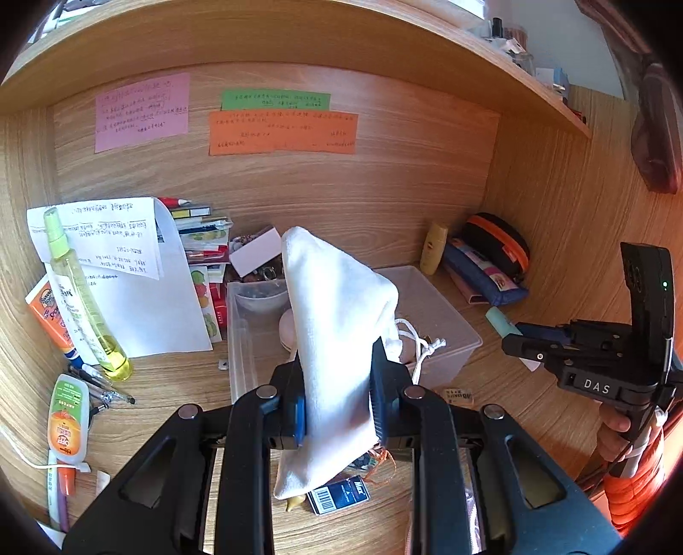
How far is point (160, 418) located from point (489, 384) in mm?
401

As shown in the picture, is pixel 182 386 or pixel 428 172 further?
pixel 428 172

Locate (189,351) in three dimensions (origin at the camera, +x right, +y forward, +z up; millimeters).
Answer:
(-195, 286, -96)

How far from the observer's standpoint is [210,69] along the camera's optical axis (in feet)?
0.723

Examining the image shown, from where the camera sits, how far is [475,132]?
1.336 feet

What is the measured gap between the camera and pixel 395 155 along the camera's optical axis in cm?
38.9

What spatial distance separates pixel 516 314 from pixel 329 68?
1.691 ft

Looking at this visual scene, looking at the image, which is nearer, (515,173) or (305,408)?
(305,408)

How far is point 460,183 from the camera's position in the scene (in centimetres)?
46.3

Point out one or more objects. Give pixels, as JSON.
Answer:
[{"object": "clear bin", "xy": [452, 337]}]

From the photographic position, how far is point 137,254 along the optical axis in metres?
0.165

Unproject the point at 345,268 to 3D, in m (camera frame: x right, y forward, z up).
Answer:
(0.001, 0.110, 0.003)

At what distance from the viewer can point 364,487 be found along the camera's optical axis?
0.578ft

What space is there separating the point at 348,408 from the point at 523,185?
51.2 cm

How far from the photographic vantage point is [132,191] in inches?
10.39

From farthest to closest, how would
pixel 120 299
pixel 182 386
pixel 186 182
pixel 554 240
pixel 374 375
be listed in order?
pixel 554 240
pixel 186 182
pixel 182 386
pixel 120 299
pixel 374 375

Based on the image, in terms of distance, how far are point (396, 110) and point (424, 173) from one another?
0.419 ft

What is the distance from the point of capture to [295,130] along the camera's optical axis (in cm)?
31.4
